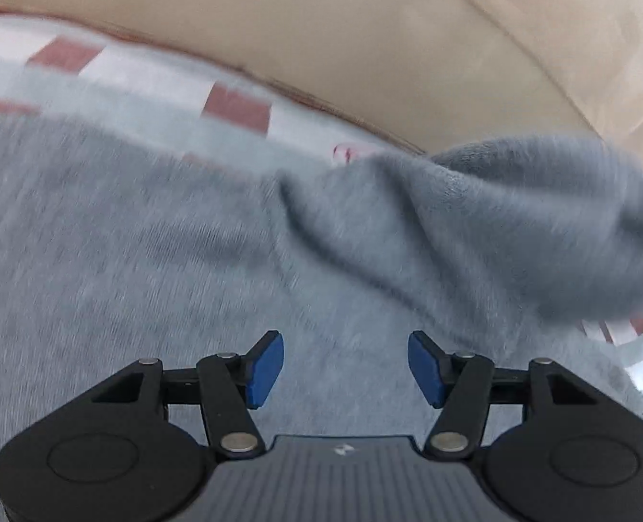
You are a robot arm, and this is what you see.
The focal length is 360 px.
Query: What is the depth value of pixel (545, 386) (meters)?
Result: It's roughly 0.077 meters from the lens.
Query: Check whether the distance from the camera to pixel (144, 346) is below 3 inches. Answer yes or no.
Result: no
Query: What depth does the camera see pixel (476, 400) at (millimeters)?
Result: Its depth is about 75 millimeters.
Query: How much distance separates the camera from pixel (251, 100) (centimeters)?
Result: Its depth is about 38.1 centimeters.
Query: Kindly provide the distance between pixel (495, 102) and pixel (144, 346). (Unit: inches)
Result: Best guess: 19.6 inches.
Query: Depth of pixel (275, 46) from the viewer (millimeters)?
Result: Around 351 millimeters.
